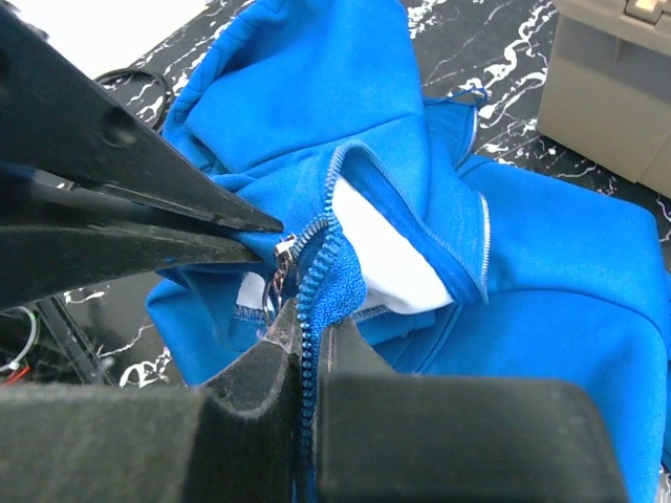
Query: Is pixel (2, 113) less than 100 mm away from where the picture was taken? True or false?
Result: True
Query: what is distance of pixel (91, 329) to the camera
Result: 443 mm
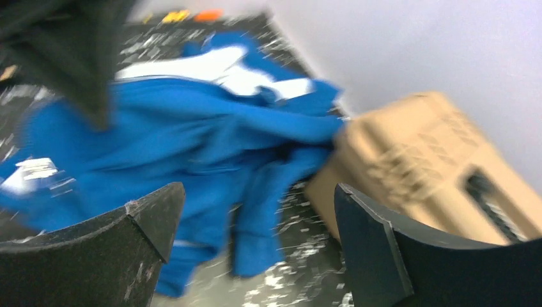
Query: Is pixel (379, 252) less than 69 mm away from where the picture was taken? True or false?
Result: False
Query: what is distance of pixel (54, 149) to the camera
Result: 209 mm
